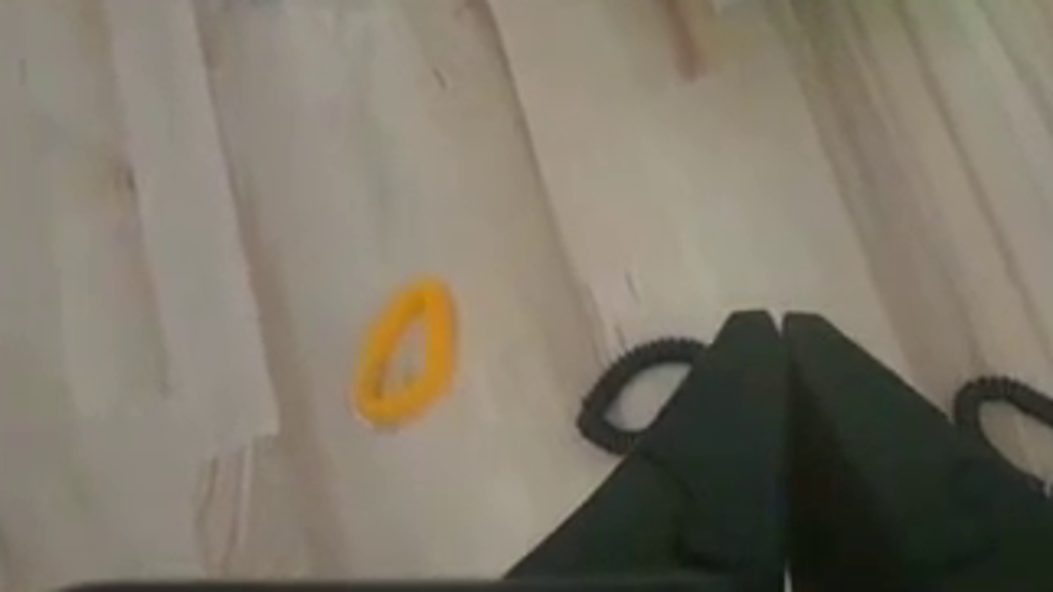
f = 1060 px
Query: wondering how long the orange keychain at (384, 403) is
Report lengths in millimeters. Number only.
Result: 54
